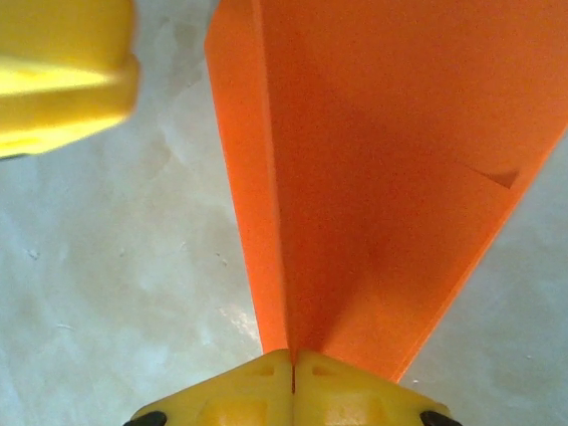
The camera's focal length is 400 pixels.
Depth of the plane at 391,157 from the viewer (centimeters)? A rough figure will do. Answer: 9 centimeters
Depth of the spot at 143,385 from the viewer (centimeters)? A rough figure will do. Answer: 13 centimeters
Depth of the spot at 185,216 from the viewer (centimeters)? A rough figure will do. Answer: 12 centimeters
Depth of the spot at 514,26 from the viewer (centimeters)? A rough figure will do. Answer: 8 centimeters
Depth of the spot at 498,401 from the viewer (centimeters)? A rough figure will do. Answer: 8 centimeters
